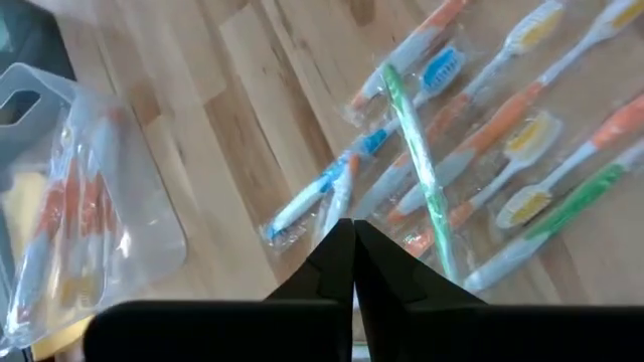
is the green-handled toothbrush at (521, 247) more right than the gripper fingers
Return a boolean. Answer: true
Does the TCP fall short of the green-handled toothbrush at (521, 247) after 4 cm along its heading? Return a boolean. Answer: true
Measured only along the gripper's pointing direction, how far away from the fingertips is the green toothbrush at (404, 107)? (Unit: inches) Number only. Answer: 4.6
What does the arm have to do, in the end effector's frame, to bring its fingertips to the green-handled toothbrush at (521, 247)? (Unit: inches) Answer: 4.1 to the right / 1.8 down / 2.7 forward
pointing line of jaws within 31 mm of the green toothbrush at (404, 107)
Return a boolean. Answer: false
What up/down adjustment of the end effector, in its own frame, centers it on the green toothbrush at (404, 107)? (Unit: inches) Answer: 1.2 up
